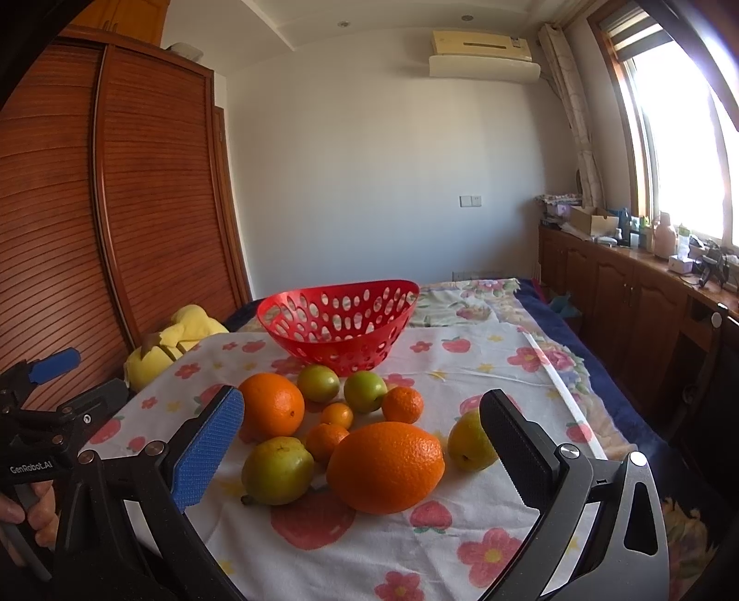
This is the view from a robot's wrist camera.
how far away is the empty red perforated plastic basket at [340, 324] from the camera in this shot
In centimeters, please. Somewhere near 53.3 cm.
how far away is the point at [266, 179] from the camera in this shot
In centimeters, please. Somewhere near 213.7 cm.
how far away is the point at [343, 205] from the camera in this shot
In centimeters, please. Somewhere near 214.9 cm.
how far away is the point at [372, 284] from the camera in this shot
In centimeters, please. Somewhere near 53.0 cm.
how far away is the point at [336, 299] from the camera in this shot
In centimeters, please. Somewhere near 53.9 cm.
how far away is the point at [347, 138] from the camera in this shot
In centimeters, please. Somewhere near 193.1 cm.
